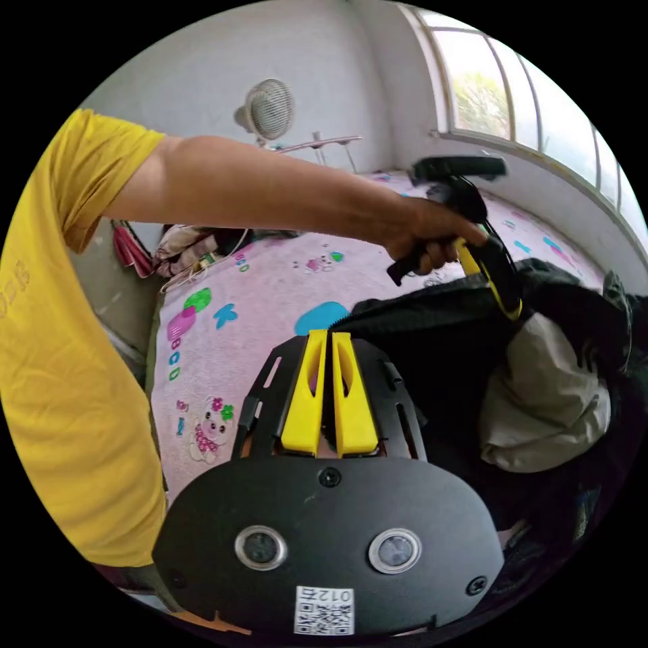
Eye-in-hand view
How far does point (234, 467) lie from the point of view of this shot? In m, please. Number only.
0.044
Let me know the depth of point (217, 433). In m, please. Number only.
0.299
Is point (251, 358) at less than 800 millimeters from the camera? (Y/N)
Y
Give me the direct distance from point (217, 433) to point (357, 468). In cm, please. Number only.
36.9
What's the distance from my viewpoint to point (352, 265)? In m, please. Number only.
0.531
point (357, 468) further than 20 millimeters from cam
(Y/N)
Y
